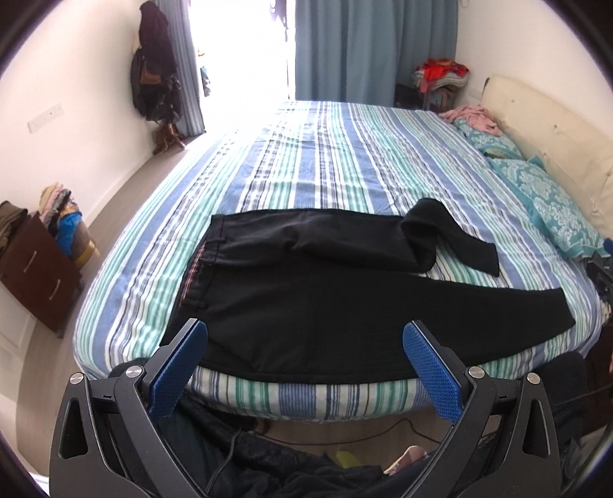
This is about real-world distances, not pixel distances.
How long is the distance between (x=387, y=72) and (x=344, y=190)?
199.0 cm

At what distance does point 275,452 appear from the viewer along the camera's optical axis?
0.713 ft

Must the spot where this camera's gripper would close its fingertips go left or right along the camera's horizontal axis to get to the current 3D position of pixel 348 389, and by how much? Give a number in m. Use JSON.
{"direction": "right", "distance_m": 0.062}

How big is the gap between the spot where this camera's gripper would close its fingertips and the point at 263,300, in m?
0.258

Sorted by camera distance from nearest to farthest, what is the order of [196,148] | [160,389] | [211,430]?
[160,389] → [211,430] → [196,148]

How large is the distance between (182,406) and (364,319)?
30.1cm

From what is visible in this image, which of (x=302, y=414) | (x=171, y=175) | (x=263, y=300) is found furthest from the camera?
(x=171, y=175)

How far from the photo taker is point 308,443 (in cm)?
54.8

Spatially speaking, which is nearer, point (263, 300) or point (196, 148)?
point (263, 300)

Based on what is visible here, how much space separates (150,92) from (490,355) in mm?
2740

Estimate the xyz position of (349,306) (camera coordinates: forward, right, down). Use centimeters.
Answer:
(37.0, 7.4, 8.5)

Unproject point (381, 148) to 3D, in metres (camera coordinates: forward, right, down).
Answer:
(0.883, 0.326, -0.440)

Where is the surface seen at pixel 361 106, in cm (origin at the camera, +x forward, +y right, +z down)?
(137.8, 40.3, -101.9)

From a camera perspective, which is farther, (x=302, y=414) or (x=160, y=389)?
(x=302, y=414)

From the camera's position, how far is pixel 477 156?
2.898ft

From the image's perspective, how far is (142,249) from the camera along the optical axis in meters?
0.490

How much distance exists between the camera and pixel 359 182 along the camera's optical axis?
67.4 centimetres

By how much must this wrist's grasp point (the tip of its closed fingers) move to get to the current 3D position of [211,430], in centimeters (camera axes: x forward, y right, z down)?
(8.7, -11.5, 18.6)

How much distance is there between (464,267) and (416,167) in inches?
19.73

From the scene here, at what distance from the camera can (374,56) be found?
5.148 feet

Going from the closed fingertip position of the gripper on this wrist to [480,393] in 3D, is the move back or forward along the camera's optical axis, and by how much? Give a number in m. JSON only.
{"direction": "back", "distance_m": 0.080}

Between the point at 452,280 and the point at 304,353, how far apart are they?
334mm

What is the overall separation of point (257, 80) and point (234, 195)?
267.0 cm

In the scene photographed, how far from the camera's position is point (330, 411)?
286 mm

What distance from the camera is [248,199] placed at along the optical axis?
61.5cm

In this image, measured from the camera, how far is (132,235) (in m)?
0.526

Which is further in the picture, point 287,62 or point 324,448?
point 287,62
